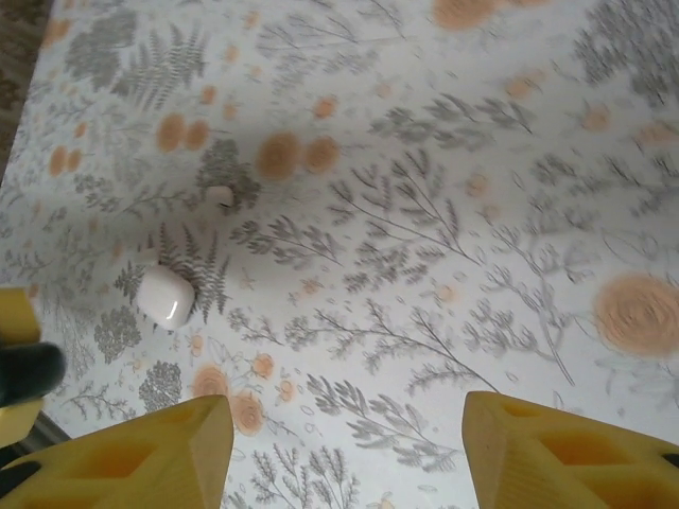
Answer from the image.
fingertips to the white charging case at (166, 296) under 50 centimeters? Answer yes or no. yes
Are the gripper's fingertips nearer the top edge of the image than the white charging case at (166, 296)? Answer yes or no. no
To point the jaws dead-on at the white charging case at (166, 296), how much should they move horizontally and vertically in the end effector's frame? left by 14.6 centimeters, down by 10.5 centimeters
